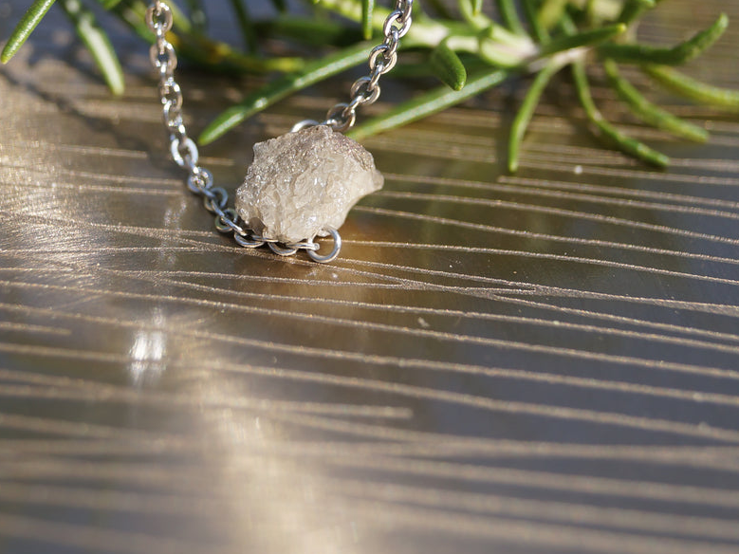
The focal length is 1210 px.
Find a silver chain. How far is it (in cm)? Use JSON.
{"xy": [378, 55], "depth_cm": 10.2}
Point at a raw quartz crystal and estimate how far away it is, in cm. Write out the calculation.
Pixel: (304, 184)
Endpoints: (236, 212), (371, 155)
Apparent span = √((371 - 236)² + (212 - 155)²) = 147 px
Actual span ≈ 1.2 cm
Depth = focal length × actual span / apparent span = 1210 × 1.2 / 147 = 9.9 cm
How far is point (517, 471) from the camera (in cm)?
8.0
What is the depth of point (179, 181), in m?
0.105
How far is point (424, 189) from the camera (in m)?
0.106
